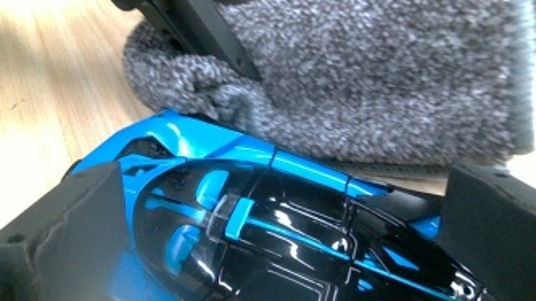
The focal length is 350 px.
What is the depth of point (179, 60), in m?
0.12
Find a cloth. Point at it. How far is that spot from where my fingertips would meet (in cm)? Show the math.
Where the fingertips would meet: at (278, 177), depth: about 11.2 cm
Cloth: at (393, 61), depth: about 10.5 cm
Forward = object depth - fingertip depth = 10.5 - 11.2 = -0.7 cm
Right of the fingertips: about 3.4 cm
Down from the fingertips: about -3.5 cm
Total distance = sqrt(forward^2 + right^2 + down^2) = sqrt((-0.7)^2 + 3.4^2 + (-3.5)^2) = 4.9 cm
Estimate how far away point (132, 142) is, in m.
0.11
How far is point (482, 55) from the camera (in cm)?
9.6
